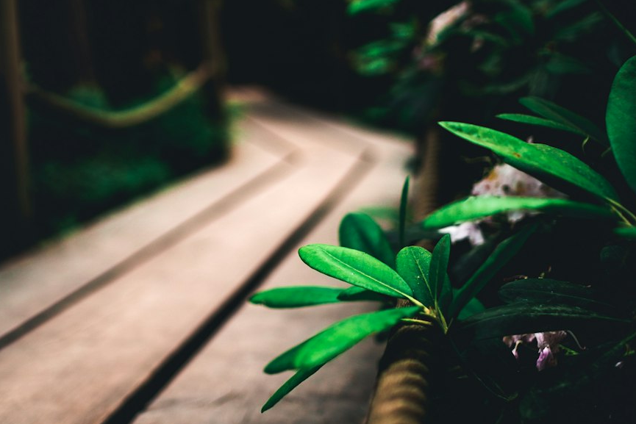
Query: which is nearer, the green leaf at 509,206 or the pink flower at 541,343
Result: the green leaf
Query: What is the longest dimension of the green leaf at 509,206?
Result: about 12.6 cm
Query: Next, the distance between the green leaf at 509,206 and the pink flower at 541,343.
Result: about 24.1 cm
